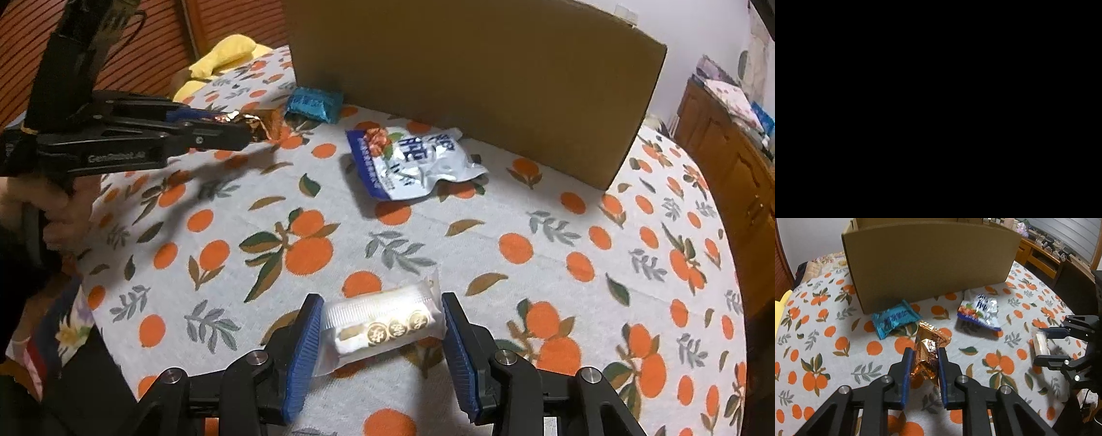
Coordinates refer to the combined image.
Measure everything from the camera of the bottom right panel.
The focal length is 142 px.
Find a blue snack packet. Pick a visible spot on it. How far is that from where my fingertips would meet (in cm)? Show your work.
Where the fingertips would meet: at (926, 352), depth ≈ 13.1 cm
Blue snack packet: at (895, 319), depth ≈ 17.5 cm
Ahead = object depth - fingertip depth = 17.5 - 13.1 = 4.4 cm
Right of the fingertips ≈ -3.8 cm
Down from the fingertips ≈ -3.0 cm
Total distance = √(ahead² + right² + down²) = √(4.4² + (-3.8)² + (-3.0)²) = 6.5 cm
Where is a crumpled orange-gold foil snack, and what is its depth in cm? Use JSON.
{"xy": [930, 337], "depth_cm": 12.7}
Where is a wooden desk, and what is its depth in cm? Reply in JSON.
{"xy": [1040, 254], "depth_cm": 94.9}
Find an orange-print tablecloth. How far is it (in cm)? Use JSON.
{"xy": [835, 347], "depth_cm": 15.6}
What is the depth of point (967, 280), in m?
0.234
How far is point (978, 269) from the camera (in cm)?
22.3
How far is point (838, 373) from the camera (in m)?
0.133
